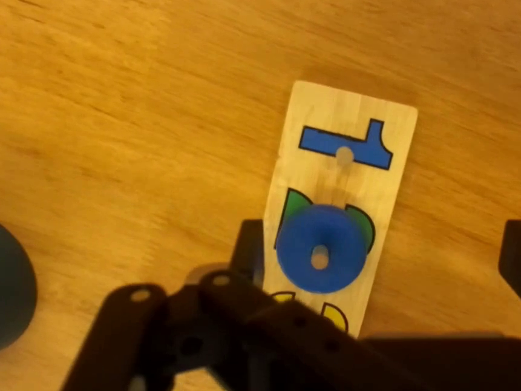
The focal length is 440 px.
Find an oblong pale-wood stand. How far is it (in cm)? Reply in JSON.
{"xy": [311, 175], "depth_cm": 19.9}
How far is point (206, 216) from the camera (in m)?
0.210
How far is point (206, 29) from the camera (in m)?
0.196
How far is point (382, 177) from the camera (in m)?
0.198
